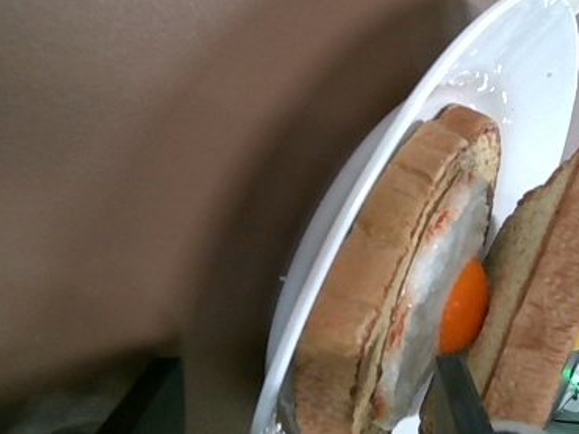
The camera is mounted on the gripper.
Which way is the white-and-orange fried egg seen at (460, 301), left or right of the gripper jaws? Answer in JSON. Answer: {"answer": "right"}
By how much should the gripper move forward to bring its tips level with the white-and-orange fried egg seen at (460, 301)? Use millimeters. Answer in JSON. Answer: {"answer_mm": 34}
